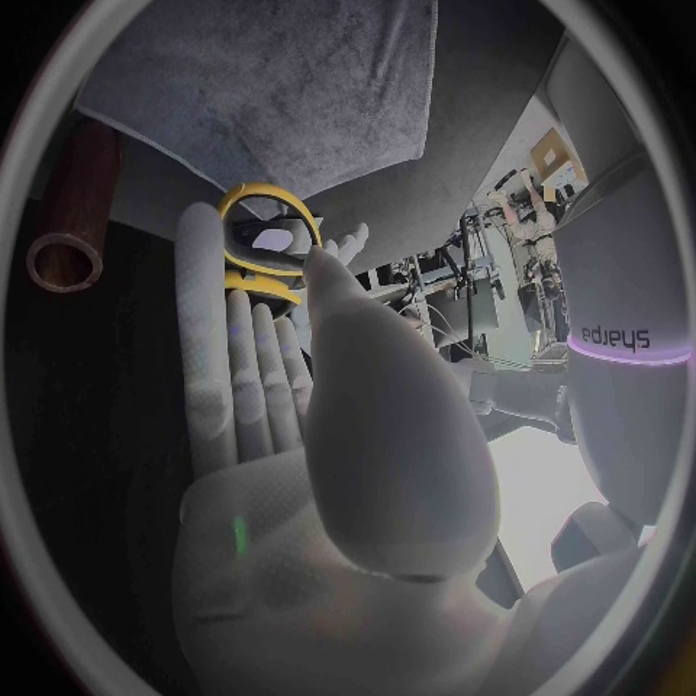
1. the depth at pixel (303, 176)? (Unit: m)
About 0.237 m.
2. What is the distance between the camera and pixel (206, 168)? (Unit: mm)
About 162 mm.
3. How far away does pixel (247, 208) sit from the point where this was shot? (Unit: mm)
About 256 mm.
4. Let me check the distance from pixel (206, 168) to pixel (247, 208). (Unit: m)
About 0.096 m.
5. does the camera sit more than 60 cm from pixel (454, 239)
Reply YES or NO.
YES.
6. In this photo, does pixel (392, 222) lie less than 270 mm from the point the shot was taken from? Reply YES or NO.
NO.
